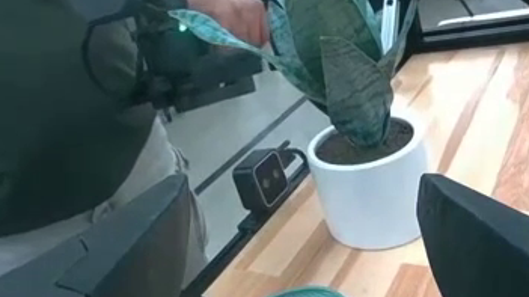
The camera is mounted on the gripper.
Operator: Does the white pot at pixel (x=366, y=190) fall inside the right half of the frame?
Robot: yes
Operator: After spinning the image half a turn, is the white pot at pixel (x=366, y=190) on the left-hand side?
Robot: yes
